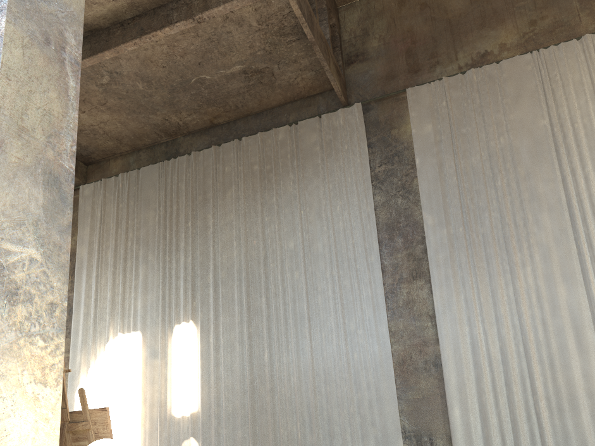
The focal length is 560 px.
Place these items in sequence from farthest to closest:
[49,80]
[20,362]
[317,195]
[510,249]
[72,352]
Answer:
[72,352] → [317,195] → [510,249] → [49,80] → [20,362]

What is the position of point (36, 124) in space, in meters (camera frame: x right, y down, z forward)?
(-1.54, -0.57, 3.39)

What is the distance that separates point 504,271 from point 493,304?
653mm

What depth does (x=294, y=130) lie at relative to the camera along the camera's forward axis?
13.0 meters

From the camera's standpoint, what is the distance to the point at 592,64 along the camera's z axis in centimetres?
1097

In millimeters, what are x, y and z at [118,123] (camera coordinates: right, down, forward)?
(-4291, -2344, 13808)

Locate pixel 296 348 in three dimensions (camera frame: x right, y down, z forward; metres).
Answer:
(-0.03, 2.51, 10.92)

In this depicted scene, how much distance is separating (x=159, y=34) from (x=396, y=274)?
6245mm

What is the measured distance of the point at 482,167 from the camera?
10937 millimetres

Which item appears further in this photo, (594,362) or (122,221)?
(122,221)

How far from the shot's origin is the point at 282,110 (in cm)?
1355

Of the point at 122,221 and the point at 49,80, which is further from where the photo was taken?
the point at 122,221

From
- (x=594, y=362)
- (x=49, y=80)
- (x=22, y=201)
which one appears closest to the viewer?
(x=22, y=201)

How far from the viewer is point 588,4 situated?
11.7m

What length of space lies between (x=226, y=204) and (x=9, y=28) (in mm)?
9579

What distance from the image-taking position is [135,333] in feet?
41.1

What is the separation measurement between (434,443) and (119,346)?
7286 mm

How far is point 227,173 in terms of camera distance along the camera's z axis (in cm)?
1327

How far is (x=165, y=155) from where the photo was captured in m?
14.4

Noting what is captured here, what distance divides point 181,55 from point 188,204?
10.7ft

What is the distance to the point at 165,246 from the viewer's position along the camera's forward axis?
43.2 ft

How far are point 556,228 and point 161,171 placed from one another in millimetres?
9035
